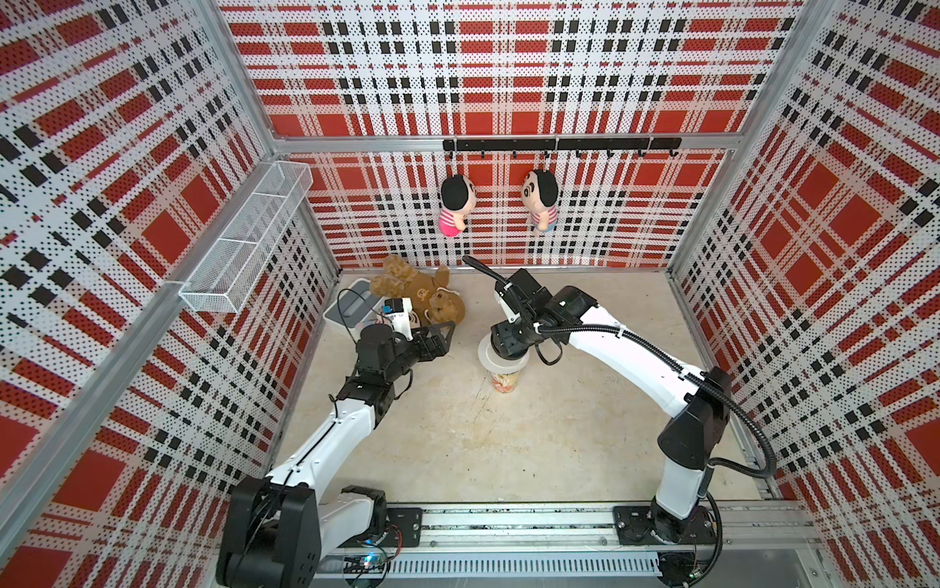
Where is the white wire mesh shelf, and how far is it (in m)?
(280, 188), 0.900 m
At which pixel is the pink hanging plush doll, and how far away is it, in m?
(459, 196), 0.939 m
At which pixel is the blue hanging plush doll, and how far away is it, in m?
(539, 187), 0.934 m
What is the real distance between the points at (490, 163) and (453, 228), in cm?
20.1
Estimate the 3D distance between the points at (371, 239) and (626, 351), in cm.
94.8
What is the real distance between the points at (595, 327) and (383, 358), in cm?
37.3
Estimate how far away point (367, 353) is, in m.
0.620
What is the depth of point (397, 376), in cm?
70.1
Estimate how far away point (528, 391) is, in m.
0.959
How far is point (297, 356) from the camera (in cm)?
105.6
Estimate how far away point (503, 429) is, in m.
0.889
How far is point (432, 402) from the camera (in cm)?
93.8
